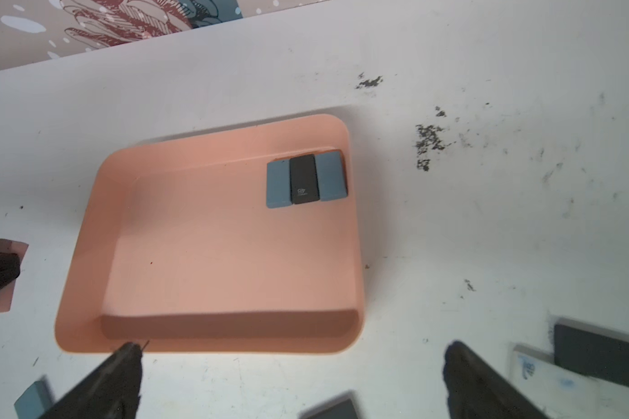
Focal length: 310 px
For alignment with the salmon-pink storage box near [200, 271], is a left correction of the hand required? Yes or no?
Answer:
yes
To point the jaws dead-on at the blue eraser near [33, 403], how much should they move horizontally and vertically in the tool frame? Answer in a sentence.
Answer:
You'd go 23.7 centimeters left and 20.3 centimeters down.
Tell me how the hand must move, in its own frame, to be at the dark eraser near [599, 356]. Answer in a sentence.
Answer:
In the gripper's frame, the offset from the fingertips to the dark eraser near [599, 356] is 19.6 centimeters right, 9.1 centimeters down and 6.8 centimeters forward.
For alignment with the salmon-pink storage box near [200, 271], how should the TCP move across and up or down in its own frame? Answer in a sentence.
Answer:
Move the gripper 9.2 centimeters left and 11.5 centimeters down.
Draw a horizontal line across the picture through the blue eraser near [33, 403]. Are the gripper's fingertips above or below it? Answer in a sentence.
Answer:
In the picture, the gripper's fingertips are above the blue eraser near [33, 403].
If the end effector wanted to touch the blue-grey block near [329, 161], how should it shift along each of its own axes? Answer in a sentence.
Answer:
In the gripper's own frame, the offset from the fingertips to the blue-grey block near [329, 161] is 3.4 centimeters right, 2.6 centimeters down and 21.2 centimeters forward.
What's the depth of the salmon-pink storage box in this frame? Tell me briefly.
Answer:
29.7 centimeters or so.
